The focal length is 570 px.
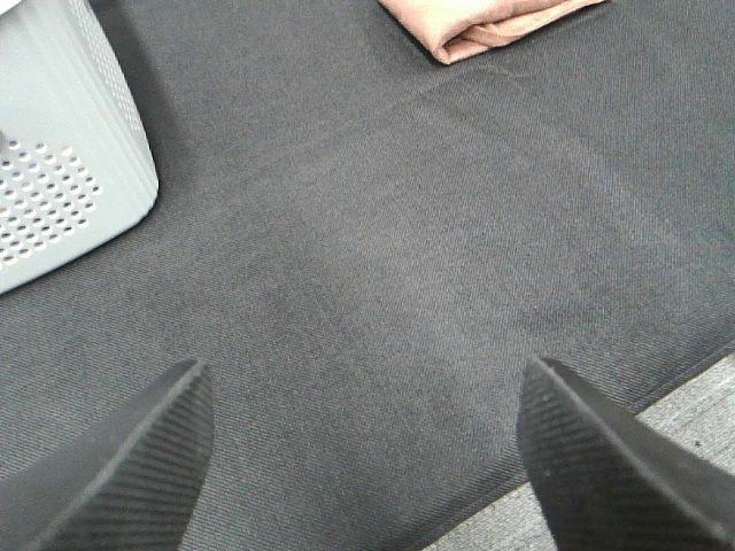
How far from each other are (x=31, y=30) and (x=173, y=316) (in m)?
0.188

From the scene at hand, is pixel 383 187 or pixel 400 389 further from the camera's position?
pixel 383 187

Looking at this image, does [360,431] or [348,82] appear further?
[348,82]

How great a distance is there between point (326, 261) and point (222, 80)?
0.218 meters

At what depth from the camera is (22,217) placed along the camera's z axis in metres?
0.361

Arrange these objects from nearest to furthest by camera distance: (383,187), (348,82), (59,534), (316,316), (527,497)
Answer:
(59,534) < (527,497) < (316,316) < (383,187) < (348,82)

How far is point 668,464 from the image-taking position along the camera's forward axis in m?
0.079

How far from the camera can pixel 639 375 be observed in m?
0.344

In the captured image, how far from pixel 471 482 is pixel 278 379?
130 millimetres

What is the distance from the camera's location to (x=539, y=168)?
432 millimetres

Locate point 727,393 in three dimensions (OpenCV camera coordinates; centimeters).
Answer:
(21.2, 8.4, 33.5)

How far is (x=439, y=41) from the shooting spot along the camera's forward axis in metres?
0.477

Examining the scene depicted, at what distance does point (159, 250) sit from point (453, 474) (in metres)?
0.256

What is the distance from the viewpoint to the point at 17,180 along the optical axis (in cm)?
34.2

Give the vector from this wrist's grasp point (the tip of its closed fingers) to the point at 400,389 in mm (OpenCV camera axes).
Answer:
(21, 54, 228)

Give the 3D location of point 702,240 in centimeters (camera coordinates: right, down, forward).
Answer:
(22.9, -0.7, 38.9)

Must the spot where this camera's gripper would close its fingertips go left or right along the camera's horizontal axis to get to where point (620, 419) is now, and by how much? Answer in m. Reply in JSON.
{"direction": "right", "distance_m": 0.041}

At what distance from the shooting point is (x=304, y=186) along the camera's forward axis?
0.440 meters

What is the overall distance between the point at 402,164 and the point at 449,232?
2.86 inches

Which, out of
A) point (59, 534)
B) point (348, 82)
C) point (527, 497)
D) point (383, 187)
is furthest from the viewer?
point (348, 82)

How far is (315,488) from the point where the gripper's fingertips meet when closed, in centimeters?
22.8

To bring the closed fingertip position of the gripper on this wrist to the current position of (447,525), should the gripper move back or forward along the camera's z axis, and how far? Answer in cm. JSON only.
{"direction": "forward", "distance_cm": 18.8}

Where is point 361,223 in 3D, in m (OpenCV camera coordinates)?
(-0.003, -0.020, 0.417)

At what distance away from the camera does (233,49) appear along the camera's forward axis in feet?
1.743

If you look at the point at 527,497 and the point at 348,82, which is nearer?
the point at 527,497

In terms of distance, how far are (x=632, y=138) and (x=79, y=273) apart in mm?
426

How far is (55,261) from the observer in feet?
1.319
